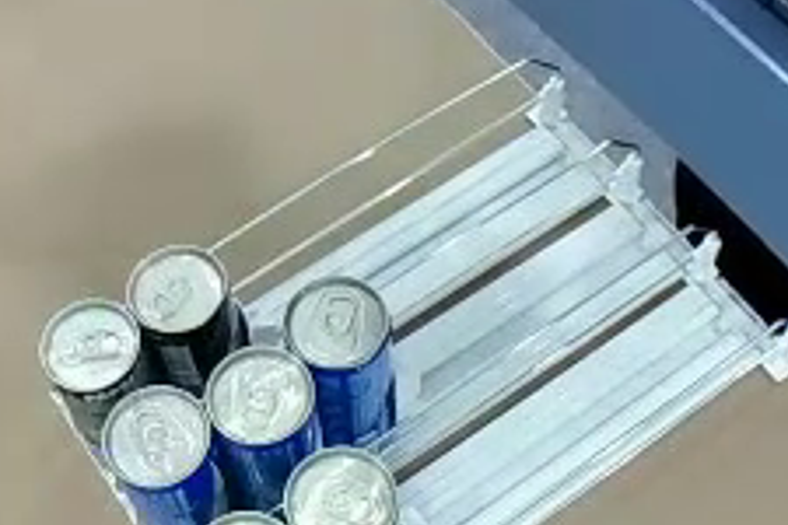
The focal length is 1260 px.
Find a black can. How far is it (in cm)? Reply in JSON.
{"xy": [190, 316], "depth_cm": 62.6}
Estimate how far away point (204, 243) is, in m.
0.792
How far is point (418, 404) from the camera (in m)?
0.736
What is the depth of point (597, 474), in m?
0.718
